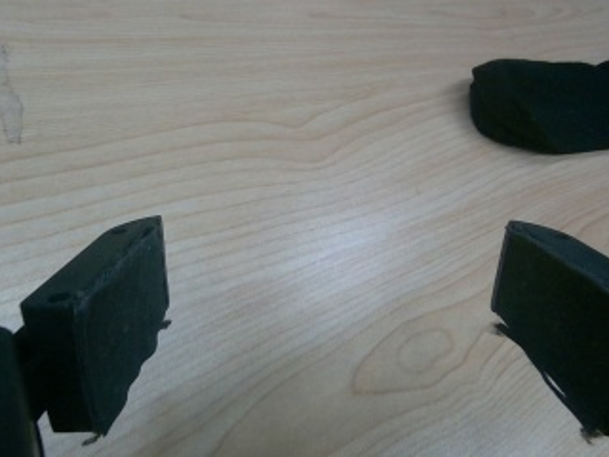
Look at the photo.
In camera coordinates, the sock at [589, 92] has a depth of twenty-nine centimetres.
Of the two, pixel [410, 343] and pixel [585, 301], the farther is pixel [410, 343].
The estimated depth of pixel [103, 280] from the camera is seven centimetres.
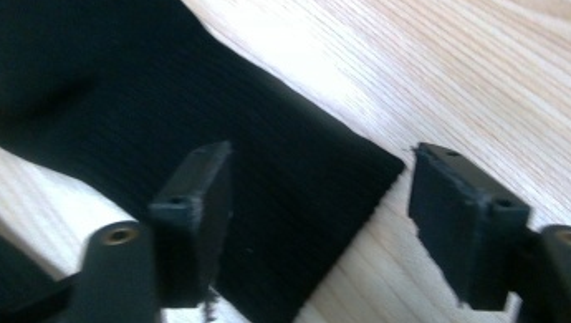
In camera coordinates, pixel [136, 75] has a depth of fourteen centimetres.
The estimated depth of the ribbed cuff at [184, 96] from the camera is fourteen centimetres.
